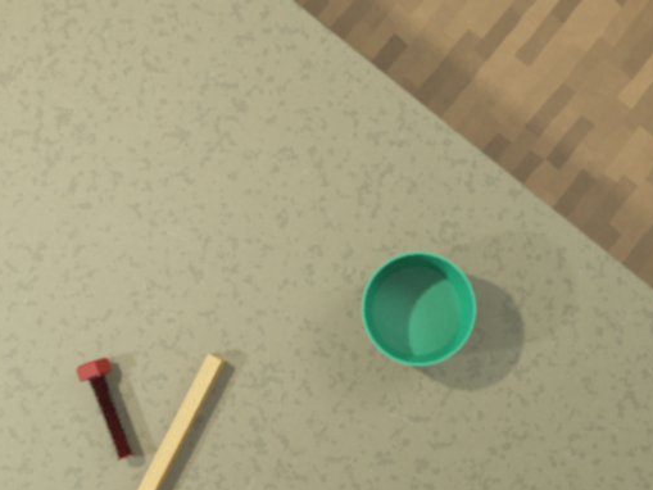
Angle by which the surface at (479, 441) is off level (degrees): 0
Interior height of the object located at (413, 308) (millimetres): 64
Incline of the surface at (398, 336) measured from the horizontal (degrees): 0
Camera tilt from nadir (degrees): 8
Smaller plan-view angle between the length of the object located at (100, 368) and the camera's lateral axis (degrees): 69
